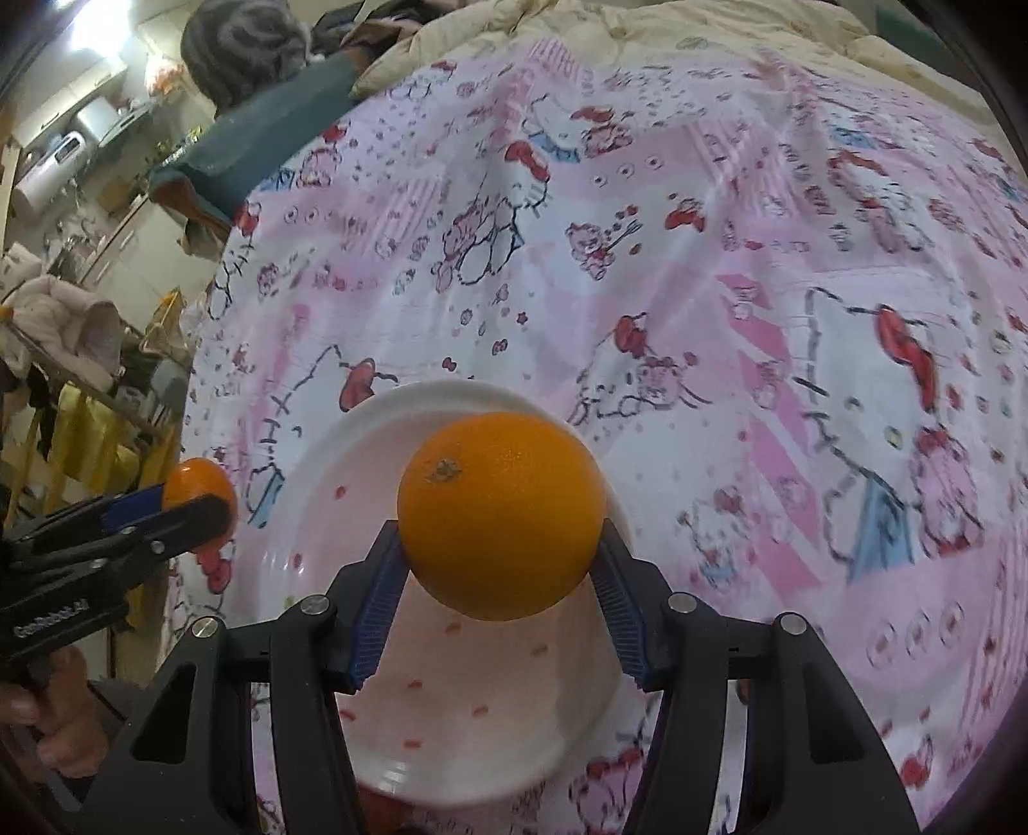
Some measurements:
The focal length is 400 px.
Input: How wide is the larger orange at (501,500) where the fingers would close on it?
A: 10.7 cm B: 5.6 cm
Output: B
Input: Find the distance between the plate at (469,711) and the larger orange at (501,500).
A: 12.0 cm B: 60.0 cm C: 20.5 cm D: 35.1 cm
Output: A
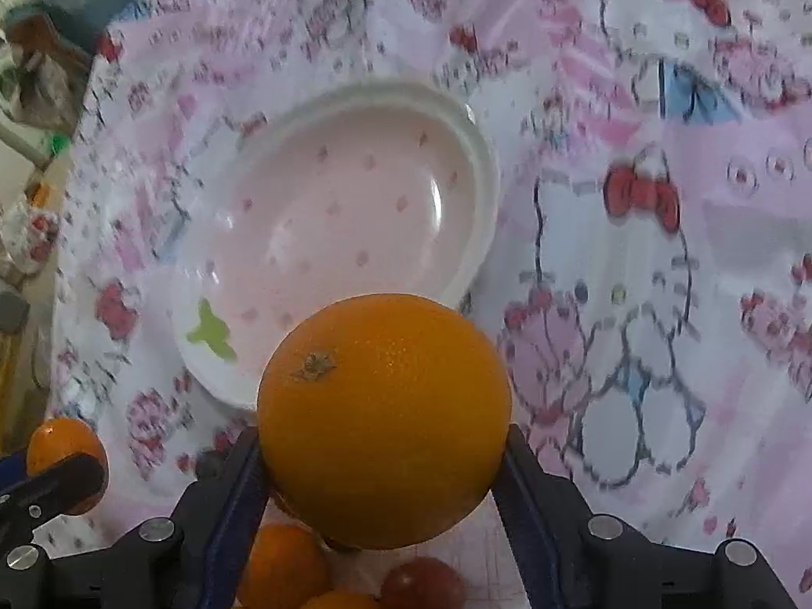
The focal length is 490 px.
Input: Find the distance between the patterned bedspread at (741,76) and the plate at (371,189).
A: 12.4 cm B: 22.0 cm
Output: B
